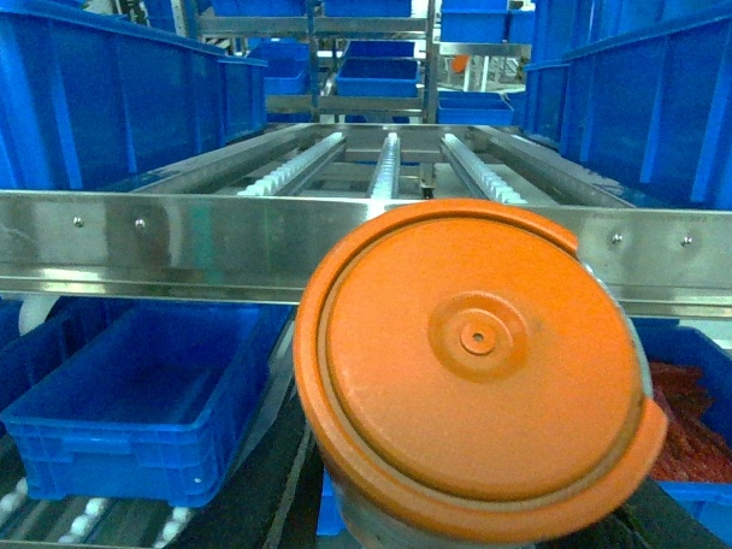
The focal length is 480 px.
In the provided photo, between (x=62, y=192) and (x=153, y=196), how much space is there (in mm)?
81

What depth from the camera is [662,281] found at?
1.370 ft

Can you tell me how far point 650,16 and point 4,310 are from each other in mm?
1369

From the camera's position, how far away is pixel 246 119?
1077mm

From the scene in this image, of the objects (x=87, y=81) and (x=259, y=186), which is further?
(x=259, y=186)

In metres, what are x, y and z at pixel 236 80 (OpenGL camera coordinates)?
(-0.266, 0.400, -1.003)

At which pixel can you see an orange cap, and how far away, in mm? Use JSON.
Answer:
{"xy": [478, 370], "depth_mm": 62}

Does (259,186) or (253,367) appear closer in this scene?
(259,186)

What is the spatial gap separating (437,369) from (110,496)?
0.893 meters

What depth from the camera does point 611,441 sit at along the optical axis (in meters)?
0.061

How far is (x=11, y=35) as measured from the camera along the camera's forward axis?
1.263 ft

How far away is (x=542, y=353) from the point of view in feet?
0.208

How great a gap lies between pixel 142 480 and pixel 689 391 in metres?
1.029

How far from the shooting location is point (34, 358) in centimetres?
98.7

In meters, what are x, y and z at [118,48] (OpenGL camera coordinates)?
(-0.254, 0.232, -0.502)

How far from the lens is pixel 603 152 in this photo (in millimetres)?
641

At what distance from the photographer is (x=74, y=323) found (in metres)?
1.101

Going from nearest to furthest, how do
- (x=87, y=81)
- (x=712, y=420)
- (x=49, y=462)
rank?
(x=87, y=81) → (x=49, y=462) → (x=712, y=420)
